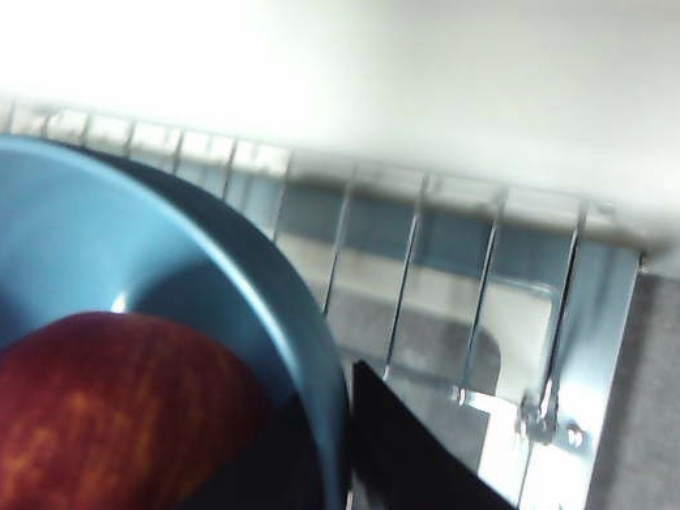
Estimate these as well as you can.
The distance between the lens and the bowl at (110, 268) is 0.141 meters.
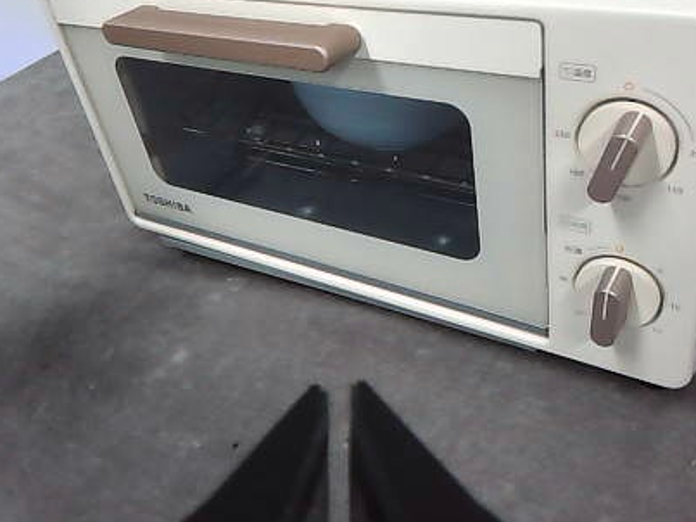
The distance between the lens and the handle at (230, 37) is 0.338 meters.
